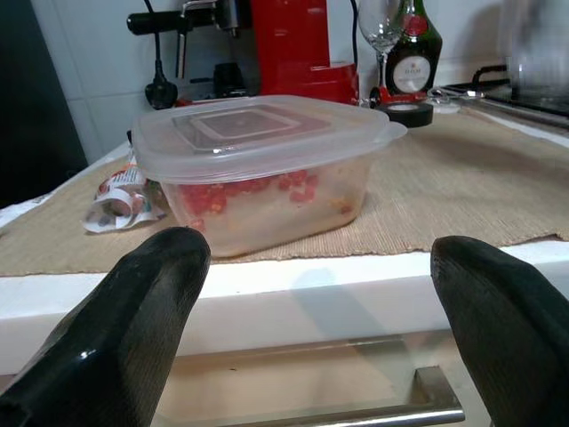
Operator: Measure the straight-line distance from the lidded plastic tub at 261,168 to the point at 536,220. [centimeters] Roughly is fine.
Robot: 16 centimeters.
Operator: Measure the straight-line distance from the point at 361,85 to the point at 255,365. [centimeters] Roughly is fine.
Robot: 54 centimeters.
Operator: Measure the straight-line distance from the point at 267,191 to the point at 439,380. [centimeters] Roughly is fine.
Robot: 16 centimeters.
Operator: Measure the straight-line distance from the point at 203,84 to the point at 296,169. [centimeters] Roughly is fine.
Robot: 53 centimeters.
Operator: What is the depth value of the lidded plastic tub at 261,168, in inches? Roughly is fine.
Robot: 6 inches.
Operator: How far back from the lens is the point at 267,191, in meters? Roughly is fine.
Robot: 0.18 meters.
